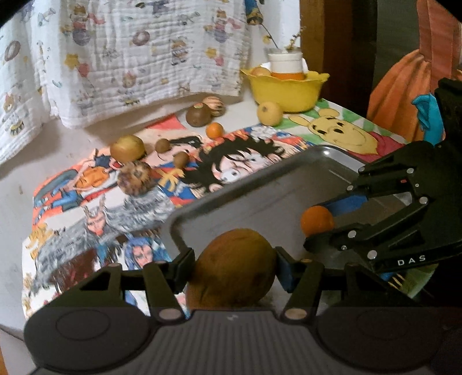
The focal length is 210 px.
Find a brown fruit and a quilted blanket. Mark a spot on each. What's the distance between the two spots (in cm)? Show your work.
Brown fruit: pixel (234, 271), depth ≈ 12.0 cm
Quilted blanket: pixel (85, 61), depth ≈ 23.7 cm
Gap across the image ≈ 37.0 cm
Depth gap = 23.7 - 12.0 = 11.7 cm
Straight-line distance = sqrt(gap across the image^2 + depth gap^2) = sqrt(37.0^2 + 11.7^2) = 38.8 cm
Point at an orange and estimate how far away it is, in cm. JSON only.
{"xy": [316, 220], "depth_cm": 17.6}
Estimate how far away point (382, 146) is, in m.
0.37
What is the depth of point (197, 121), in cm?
43.7
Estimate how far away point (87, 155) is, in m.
0.37
